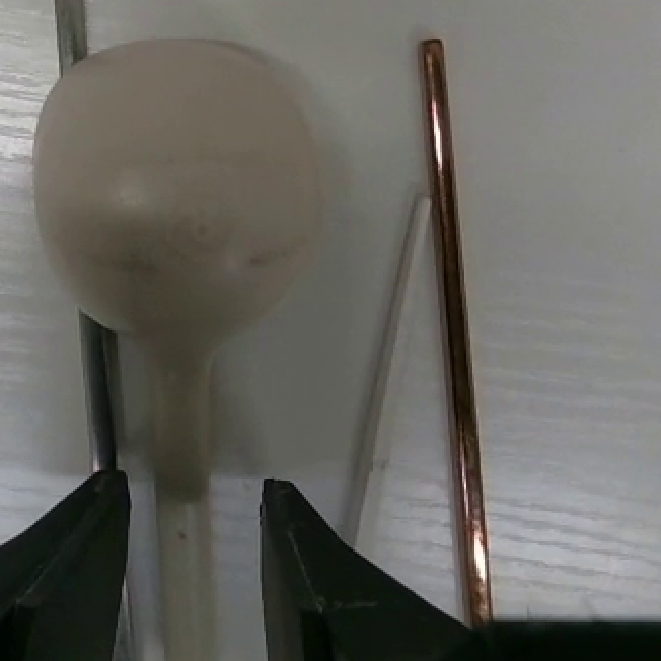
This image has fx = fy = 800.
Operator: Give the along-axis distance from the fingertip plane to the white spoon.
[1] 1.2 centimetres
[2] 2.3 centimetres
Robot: 2
